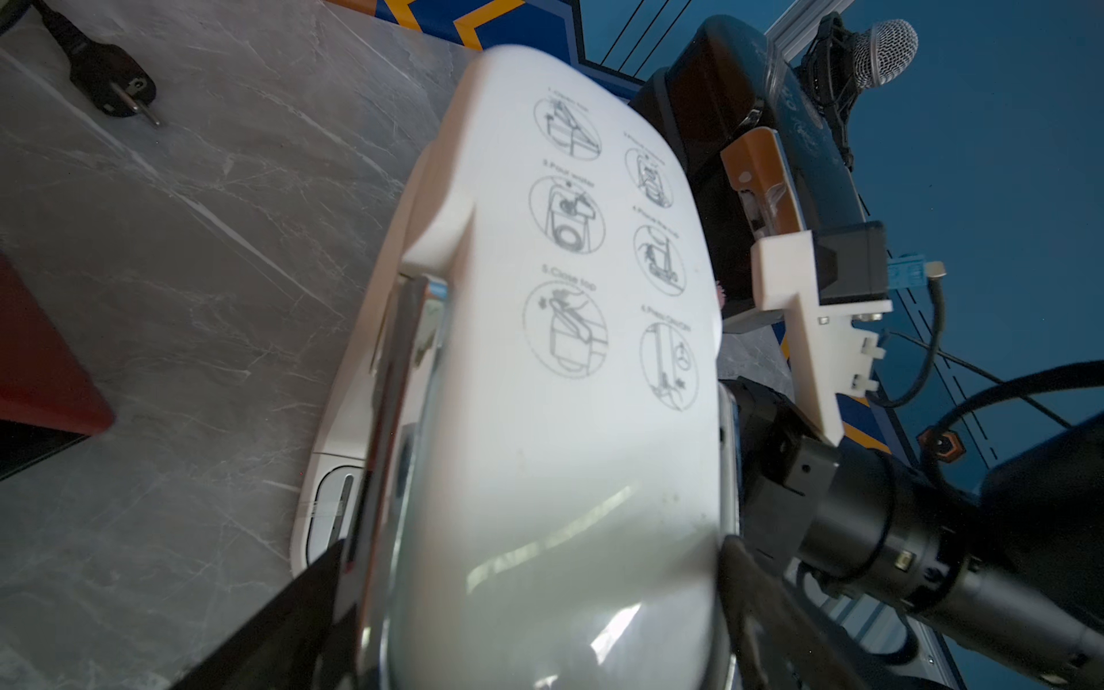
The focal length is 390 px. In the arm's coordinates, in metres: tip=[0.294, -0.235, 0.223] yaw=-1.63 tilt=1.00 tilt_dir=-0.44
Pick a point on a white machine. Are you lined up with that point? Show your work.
White machine: pixel (531, 439)
Spot straight below the gripper: (540, 557)
Offset right in the image ≈ -0.018 m
Offset up in the image ≈ 0.021 m
Image right, in the arm's axes = (cos(yaw), sin(yaw)) = (cos(-1.63), sin(-1.63)) = (-0.059, -0.998)
Image up, in the arm's axes = (-sin(yaw), cos(yaw)) = (0.998, -0.059)
Move = offset right * image right + offset up * image up = -0.018 * (-0.059, -0.998) + 0.021 * (0.998, -0.059) = (0.022, 0.017) m
New position = tip + move = (0.294, -0.235) + (0.022, 0.017) = (0.316, -0.218) m
Distance to move = sqrt(0.022^2 + 0.017^2) = 0.028 m
Lined up (within 0.02 m)? 0.028 >= 0.02, so no
